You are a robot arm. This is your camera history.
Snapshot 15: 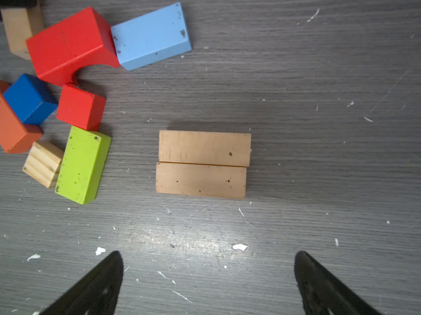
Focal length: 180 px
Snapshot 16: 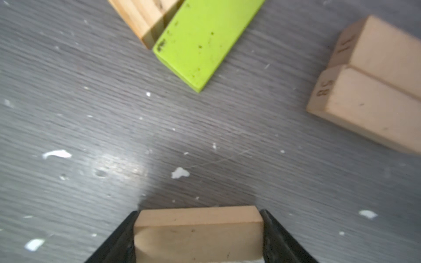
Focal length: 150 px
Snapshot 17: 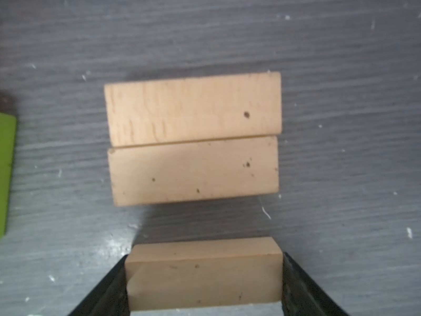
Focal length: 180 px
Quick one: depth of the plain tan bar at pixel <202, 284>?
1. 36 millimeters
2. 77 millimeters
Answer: 2.
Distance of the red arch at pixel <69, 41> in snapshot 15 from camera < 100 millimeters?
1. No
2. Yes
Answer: 1.
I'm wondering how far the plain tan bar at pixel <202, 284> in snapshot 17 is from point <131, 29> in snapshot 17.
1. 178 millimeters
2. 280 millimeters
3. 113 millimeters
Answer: 3.
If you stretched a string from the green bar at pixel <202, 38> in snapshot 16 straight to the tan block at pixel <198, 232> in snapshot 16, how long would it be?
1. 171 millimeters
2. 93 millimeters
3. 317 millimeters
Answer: 2.
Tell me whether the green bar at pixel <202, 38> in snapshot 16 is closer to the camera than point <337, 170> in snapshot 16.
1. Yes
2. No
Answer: 1.
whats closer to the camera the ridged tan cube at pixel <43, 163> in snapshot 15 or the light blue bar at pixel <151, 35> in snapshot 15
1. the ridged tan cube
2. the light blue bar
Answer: 2.
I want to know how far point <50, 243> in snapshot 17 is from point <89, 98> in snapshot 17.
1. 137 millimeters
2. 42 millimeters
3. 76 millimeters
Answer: 3.
